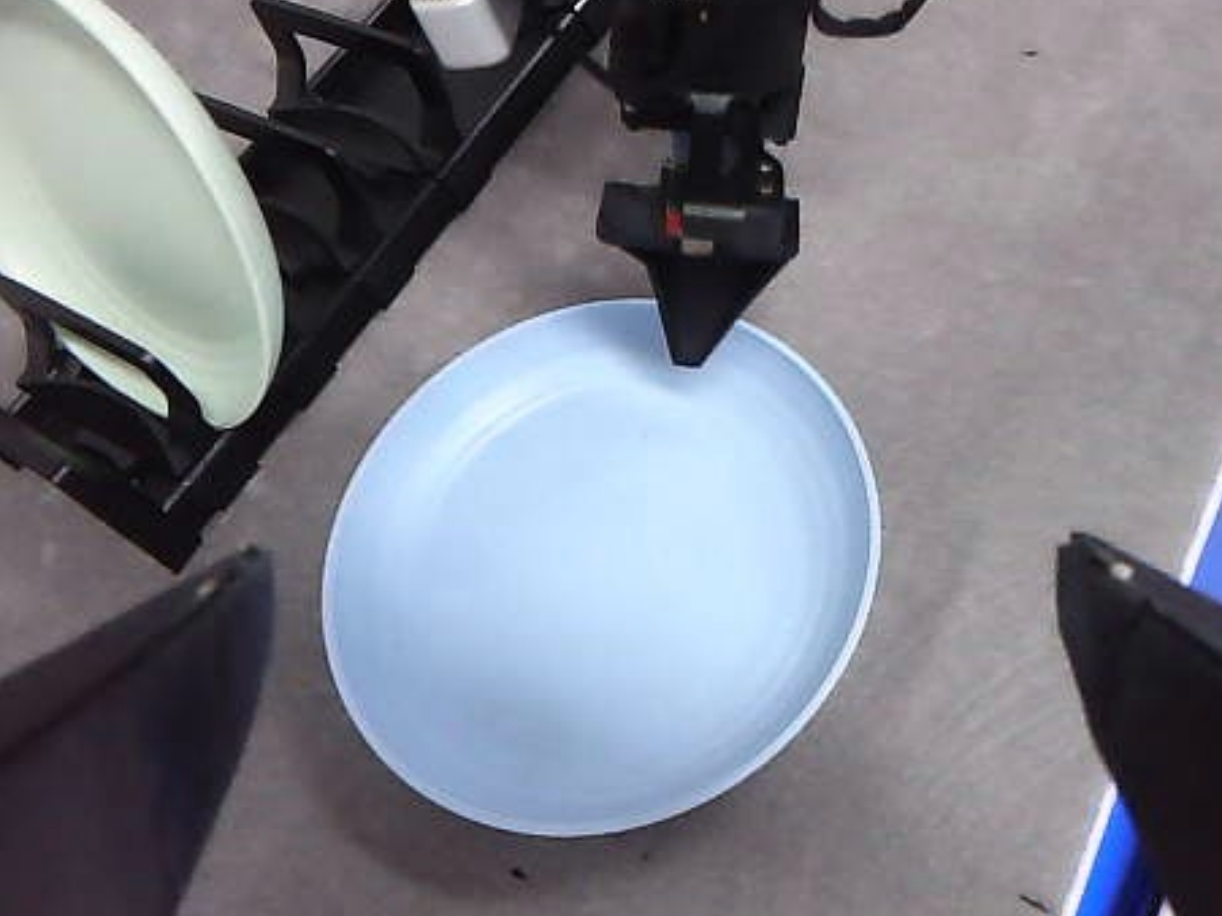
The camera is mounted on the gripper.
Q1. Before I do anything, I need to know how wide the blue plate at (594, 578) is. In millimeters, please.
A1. 198mm

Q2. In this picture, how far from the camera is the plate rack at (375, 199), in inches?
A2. 21.8in

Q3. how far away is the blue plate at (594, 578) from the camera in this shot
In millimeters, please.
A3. 446mm

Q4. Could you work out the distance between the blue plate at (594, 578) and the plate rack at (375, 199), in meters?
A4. 0.213m

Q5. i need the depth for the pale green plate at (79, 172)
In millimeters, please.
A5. 490mm

